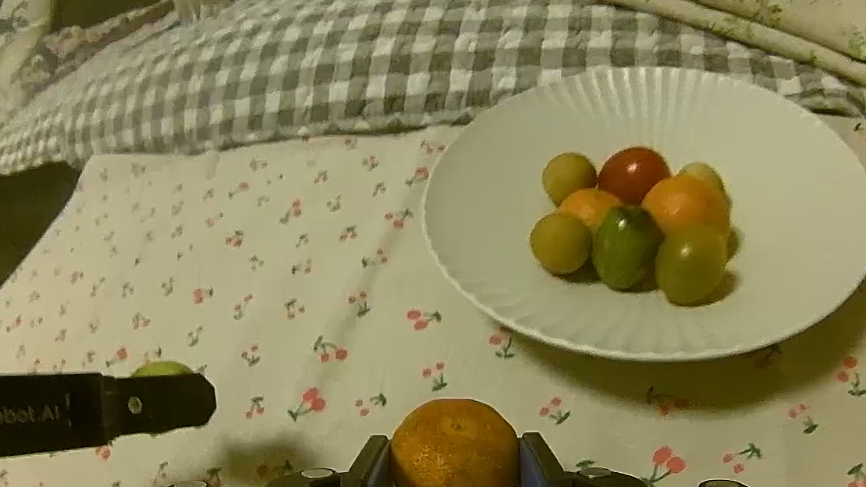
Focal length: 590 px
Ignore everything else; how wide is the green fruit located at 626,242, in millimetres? 26 millimetres.
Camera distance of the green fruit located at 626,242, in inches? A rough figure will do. 9 inches.
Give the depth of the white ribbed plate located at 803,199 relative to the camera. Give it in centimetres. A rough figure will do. 24 centimetres.
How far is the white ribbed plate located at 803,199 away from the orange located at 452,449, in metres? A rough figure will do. 0.22 metres.
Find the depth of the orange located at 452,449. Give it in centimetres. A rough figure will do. 12 centimetres.
